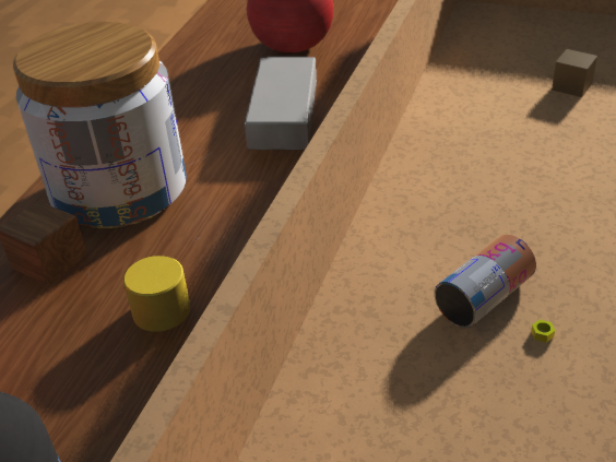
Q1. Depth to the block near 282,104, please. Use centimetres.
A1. 52.4 cm

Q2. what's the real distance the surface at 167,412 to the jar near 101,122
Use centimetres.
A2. 20.0 cm

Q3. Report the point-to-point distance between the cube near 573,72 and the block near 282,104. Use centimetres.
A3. 20.6 cm

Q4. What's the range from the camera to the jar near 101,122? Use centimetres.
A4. 41.5 cm

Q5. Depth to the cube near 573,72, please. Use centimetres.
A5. 54.1 cm

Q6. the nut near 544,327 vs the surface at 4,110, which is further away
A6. The surface at 4,110

